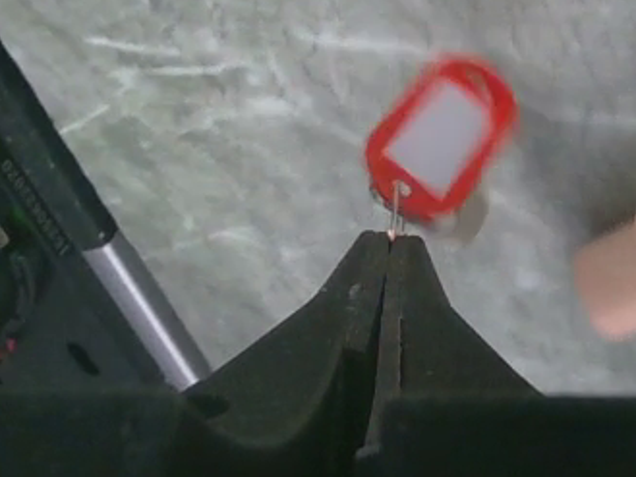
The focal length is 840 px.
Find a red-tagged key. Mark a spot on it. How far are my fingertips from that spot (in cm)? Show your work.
Where the fingertips would meet: at (386, 254), depth ~ 14.9 cm
Red-tagged key: at (441, 134), depth ~ 16.0 cm
Ahead = object depth - fingertip depth = 16.0 - 14.9 = 1.1 cm
Right of the fingertips ~ 1.0 cm
Down from the fingertips ~ -2.1 cm
Total distance = sqrt(ahead**2 + right**2 + down**2) = sqrt(1.1**2 + 1.0**2 + (-2.1)**2) = 2.6 cm
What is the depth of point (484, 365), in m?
0.09
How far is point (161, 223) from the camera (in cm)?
24.3
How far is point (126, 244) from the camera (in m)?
0.25
